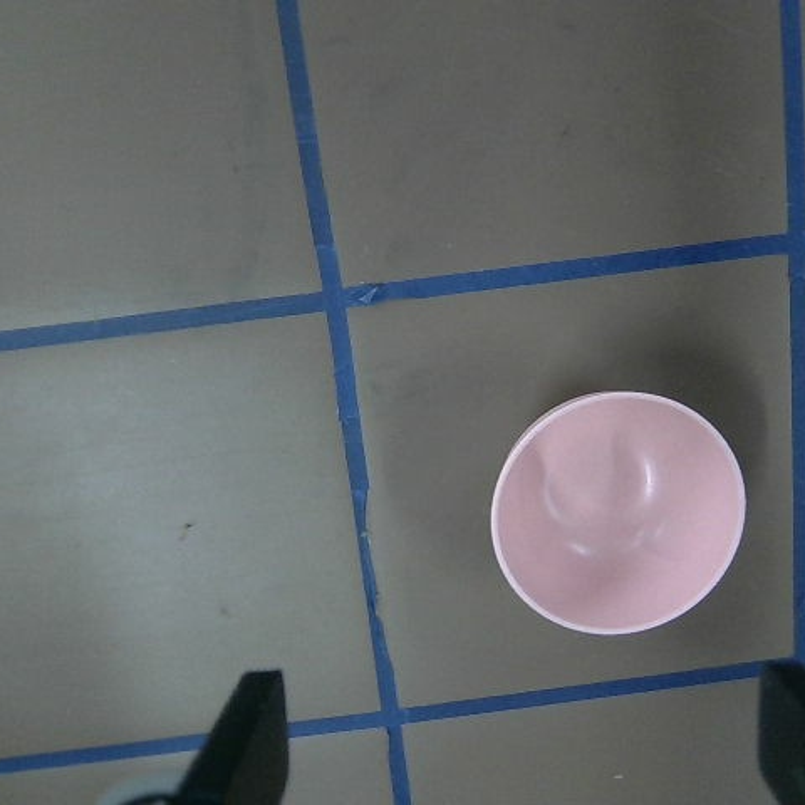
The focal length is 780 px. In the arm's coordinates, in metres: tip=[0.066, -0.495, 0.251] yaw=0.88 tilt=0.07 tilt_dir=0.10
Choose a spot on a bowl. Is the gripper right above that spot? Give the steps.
Bowl: pixel (618, 510)
Going straight down, the gripper lands at: (462, 443)
Offset right in the image ≈ 0.082 m
Offset up in the image ≈ -0.040 m
Image right, in the arm's axes = (cos(yaw), sin(yaw)) = (cos(0.88), sin(0.88)) = (0.637, 0.771)
Image up, in the arm's axes = (-sin(yaw), cos(yaw)) = (-0.771, 0.637)
Move = offset right * image right + offset up * image up = 0.082 * (0.637, 0.771) + (-0.040) * (-0.771, 0.637) = (0.083, 0.038) m
Goal = tip + move = (0.066, -0.495) + (0.083, 0.038) = (0.149, -0.457) m
Length of the move = sqrt(0.083^2 + 0.038^2) = 0.091 m
Lined up (within 0.02 m)? 0.091 >= 0.02, so no
